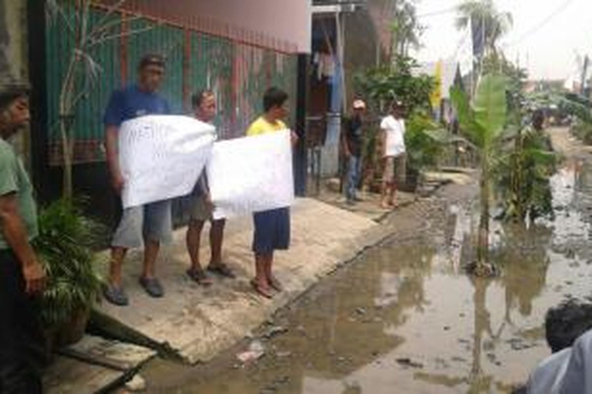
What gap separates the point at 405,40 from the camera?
20.5 m

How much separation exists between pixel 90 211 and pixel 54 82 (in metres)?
1.23

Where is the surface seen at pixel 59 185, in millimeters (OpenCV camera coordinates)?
(-1950, -96, 6664)

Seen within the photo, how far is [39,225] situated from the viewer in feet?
16.7

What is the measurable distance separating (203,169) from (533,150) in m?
5.45

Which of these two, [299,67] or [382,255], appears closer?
[382,255]

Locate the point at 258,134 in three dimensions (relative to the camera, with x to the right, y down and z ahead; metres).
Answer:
(-0.32, -0.53, 6.91)

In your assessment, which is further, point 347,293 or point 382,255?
point 382,255

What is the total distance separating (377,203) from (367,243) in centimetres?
344

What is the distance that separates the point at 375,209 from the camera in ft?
42.8

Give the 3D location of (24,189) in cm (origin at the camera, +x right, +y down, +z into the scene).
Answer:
(-143, -4, 425)

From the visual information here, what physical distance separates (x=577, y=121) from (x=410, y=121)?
2881cm

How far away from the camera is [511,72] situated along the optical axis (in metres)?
15.8

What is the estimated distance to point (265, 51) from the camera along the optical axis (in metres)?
10.8

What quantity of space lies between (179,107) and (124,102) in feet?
8.36

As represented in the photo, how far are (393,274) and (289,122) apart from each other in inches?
148

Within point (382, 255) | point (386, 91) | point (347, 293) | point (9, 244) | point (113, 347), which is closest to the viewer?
point (9, 244)

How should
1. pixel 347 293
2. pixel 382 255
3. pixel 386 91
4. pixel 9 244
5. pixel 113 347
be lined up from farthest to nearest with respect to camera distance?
pixel 386 91
pixel 382 255
pixel 347 293
pixel 113 347
pixel 9 244

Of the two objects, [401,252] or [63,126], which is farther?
[401,252]

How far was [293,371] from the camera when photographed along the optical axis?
5.73 m

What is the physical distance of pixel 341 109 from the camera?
55.9 feet

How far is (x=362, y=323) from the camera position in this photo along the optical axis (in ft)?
23.0

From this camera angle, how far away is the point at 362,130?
551 inches
